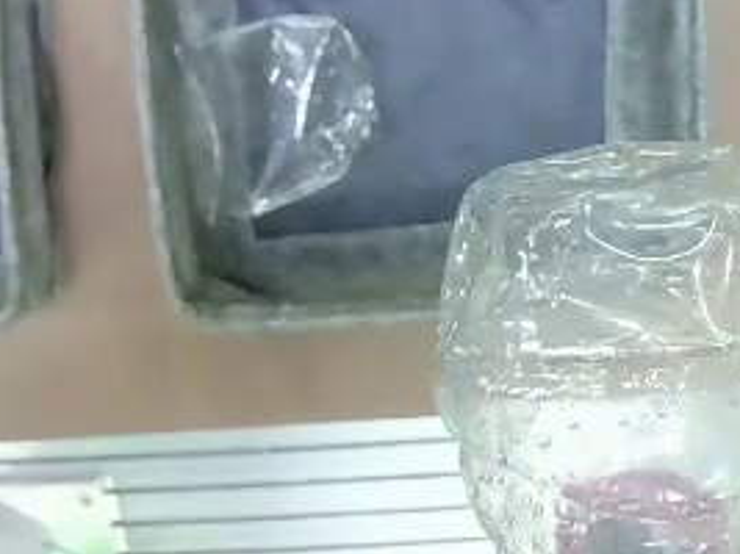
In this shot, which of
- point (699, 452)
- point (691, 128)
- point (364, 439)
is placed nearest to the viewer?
point (699, 452)

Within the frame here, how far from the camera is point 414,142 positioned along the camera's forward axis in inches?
22.60

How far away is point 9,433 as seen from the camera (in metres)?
0.644

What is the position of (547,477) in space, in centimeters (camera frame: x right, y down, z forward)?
(1.7, 1.9, 9.4)

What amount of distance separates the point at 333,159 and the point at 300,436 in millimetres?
313

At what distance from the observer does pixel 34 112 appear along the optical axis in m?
0.552

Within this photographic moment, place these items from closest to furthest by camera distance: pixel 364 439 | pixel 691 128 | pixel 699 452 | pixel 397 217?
pixel 699 452 < pixel 691 128 < pixel 397 217 < pixel 364 439

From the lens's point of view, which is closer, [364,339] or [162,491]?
[364,339]

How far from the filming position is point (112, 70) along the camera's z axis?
57.9 cm

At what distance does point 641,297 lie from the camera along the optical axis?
3.74 inches

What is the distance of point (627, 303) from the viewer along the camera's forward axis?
0.095 m

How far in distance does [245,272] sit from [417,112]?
13.6cm

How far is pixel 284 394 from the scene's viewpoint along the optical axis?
2.049ft

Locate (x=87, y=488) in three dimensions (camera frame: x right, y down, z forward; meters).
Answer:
(-0.238, 0.168, 0.799)

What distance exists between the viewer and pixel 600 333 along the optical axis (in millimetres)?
94

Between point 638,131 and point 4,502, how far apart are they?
596 mm

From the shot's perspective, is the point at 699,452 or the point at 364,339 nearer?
the point at 699,452

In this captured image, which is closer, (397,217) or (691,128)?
(691,128)

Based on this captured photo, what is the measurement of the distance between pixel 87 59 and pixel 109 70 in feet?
0.052

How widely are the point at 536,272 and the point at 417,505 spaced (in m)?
0.724

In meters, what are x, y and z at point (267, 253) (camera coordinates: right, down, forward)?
(-0.061, -0.014, 0.593)

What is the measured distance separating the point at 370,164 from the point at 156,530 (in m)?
0.402

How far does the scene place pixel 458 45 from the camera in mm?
559
